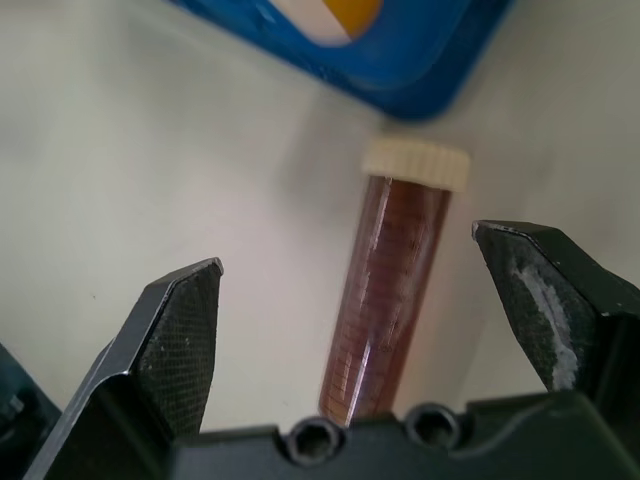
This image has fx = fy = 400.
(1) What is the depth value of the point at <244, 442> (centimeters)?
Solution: 5.4
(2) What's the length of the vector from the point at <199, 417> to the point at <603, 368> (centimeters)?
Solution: 7.2
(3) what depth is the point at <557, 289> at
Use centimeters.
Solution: 6.9
